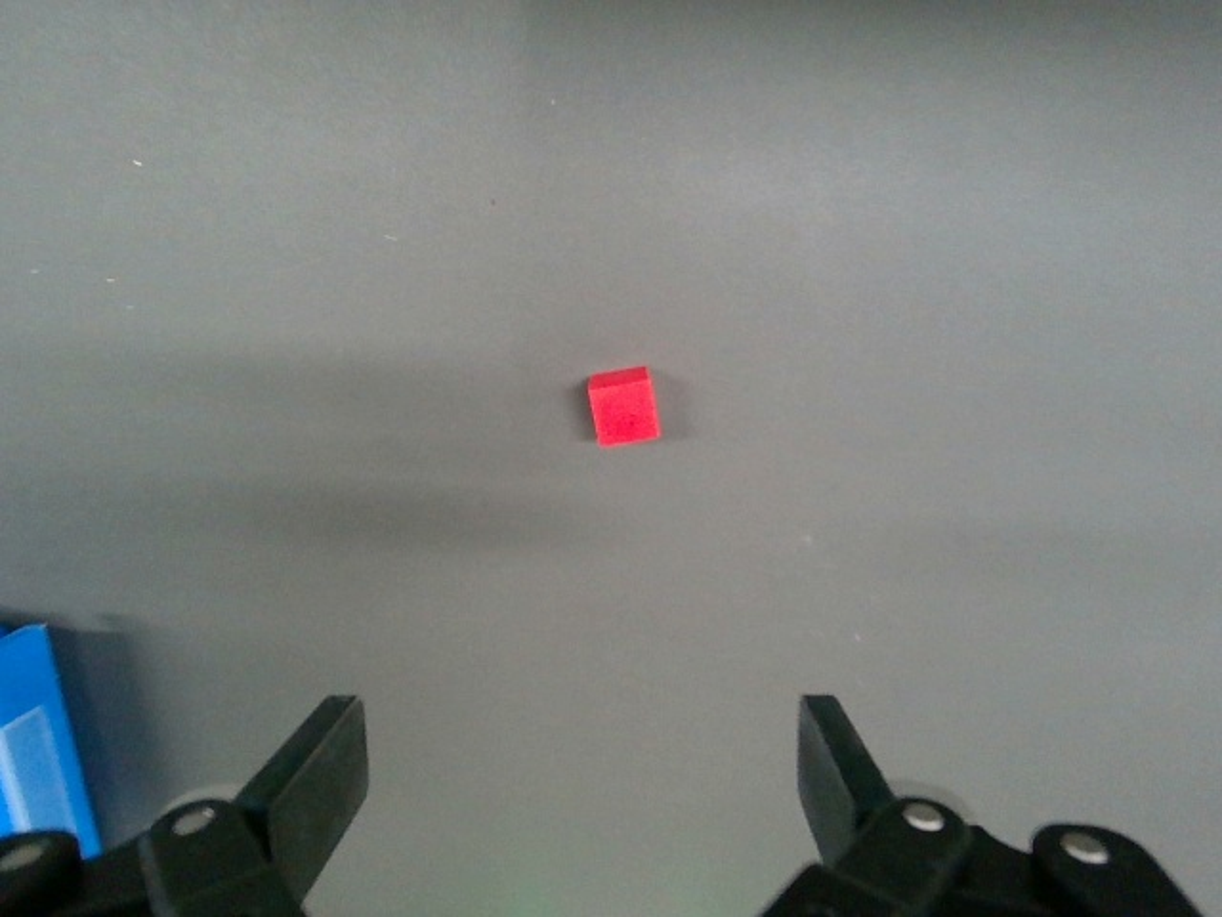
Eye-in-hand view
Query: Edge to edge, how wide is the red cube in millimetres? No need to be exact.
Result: That'd be about 38 millimeters.
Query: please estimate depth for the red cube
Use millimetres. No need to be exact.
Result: I'd estimate 432 millimeters.
